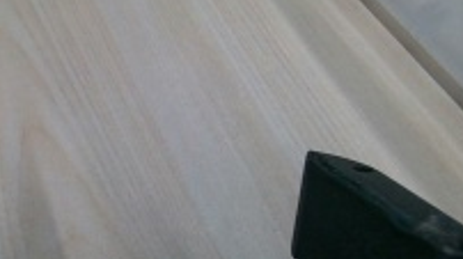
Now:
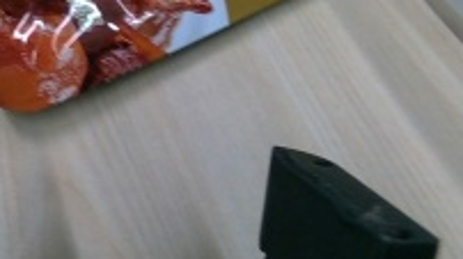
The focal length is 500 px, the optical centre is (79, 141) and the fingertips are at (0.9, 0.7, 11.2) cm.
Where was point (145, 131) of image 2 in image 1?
[119, 118]
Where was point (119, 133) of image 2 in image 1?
[95, 121]
